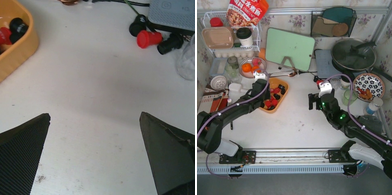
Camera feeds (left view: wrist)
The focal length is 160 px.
- Estimate the distance between the camera and pixel (162, 179). Answer in centimeters. Leave out the unit.
= 10.0
- If you measured straight from pixel (166, 180) to pixel (57, 29) with a ruler, what would you get (centimeters)? Leave out the unit.
= 36.4
- Taking depth into account, what's the distance between pixel (156, 68) and pixel (72, 168) (centimeters)? Leave out the unit.
= 25.3
- Give me the direct distance from pixel (162, 179) to pixel (32, 170). Answer in centimeters. Leave out the unit.
= 8.9
